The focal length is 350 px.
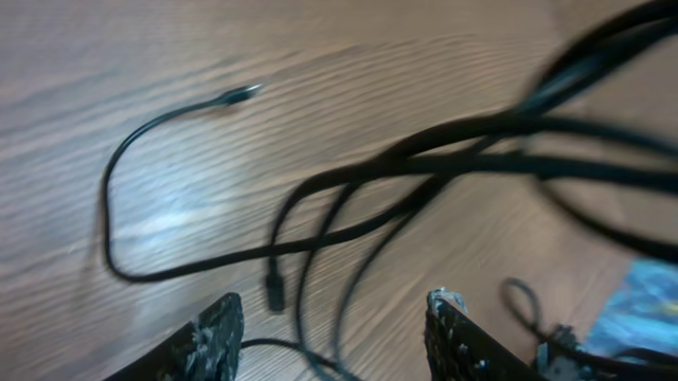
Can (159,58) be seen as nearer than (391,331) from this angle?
Yes

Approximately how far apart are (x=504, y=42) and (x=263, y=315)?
2.017 ft

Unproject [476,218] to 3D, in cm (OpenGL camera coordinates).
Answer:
(19.0, -3.9, -48.0)

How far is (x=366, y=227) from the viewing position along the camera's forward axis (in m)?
0.37

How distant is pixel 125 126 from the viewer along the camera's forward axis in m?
0.26

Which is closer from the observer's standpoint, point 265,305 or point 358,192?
point 265,305

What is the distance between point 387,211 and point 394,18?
26.5 cm

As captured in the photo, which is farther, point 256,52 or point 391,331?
point 391,331

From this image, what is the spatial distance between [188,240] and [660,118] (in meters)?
0.89

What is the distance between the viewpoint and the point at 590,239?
665 mm

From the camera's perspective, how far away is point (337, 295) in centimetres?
33.9

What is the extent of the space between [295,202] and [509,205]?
365 mm

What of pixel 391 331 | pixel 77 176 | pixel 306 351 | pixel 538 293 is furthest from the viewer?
pixel 538 293

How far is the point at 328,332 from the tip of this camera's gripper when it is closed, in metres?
0.25

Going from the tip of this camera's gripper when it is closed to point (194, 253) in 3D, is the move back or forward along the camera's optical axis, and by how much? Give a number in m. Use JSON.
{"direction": "forward", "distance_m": 0.179}

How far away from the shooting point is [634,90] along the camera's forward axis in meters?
0.70

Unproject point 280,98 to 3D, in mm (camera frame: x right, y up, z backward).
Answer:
(-60, 92, -343)

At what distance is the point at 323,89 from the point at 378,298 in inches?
9.18

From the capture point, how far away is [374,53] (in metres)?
0.43

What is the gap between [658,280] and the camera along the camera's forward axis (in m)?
0.78

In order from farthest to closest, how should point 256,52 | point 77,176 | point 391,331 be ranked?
1. point 391,331
2. point 256,52
3. point 77,176

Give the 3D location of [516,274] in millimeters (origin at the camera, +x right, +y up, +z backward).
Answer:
(263, -125, -510)

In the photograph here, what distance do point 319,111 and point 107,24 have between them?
0.639ft

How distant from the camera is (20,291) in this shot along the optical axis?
0.21 meters

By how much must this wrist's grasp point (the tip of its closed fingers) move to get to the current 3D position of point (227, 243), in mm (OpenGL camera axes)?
(-94, -11, -195)

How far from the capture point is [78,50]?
25.6cm

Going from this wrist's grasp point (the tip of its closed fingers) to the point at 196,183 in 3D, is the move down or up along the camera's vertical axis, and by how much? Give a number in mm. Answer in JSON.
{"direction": "up", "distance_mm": 40}
